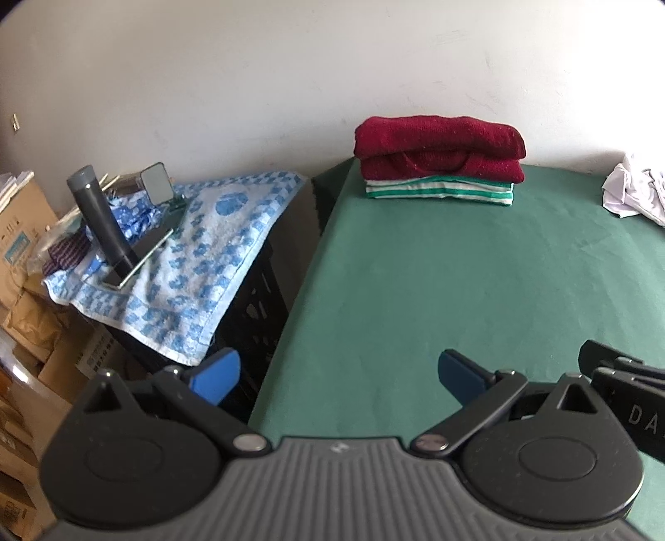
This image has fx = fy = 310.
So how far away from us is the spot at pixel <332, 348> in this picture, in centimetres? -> Approx. 31.7 cm
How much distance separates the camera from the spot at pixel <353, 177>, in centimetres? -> Approx. 56.6 cm
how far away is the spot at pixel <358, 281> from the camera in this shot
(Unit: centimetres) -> Approx. 37.9 cm
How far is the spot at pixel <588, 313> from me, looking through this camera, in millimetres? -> Approx. 294 mm
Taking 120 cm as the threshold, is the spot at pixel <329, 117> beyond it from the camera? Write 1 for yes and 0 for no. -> 0
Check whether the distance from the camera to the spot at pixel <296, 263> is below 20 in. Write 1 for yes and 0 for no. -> 0
